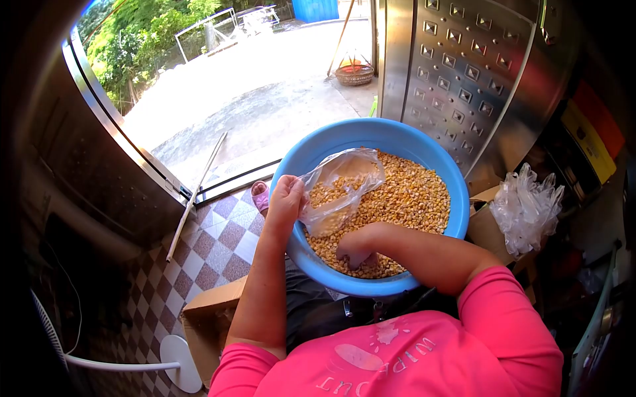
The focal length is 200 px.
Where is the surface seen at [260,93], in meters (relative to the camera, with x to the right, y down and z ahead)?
(-0.835, -1.342, 2.107)

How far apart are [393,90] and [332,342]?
2.928ft

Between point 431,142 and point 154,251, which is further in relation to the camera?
point 154,251

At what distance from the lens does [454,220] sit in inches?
15.76

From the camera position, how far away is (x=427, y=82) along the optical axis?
59.4cm

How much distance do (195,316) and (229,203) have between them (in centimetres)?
69.1

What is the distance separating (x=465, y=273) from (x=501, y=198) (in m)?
0.343

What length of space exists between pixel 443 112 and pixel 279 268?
0.761 meters

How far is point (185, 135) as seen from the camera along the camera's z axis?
1943mm

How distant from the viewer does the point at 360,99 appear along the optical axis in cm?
172.4

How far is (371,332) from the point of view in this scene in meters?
0.234

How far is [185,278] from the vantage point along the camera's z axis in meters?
0.846

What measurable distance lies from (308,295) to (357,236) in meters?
0.289

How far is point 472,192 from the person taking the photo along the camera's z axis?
58.6cm

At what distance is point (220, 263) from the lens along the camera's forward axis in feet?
2.927

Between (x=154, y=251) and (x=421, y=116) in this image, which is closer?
(x=421, y=116)

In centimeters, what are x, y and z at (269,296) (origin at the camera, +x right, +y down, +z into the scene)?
(-9.8, 15.2, 29.8)

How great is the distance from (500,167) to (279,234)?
831 mm

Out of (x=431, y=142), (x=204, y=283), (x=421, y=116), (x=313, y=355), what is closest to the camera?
(x=313, y=355)

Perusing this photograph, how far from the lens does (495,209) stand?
0.403 metres

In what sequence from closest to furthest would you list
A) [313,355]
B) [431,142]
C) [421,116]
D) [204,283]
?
[313,355] → [431,142] → [421,116] → [204,283]

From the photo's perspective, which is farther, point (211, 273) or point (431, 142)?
point (211, 273)

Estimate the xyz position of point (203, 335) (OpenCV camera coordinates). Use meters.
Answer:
(-0.465, 0.485, 0.523)
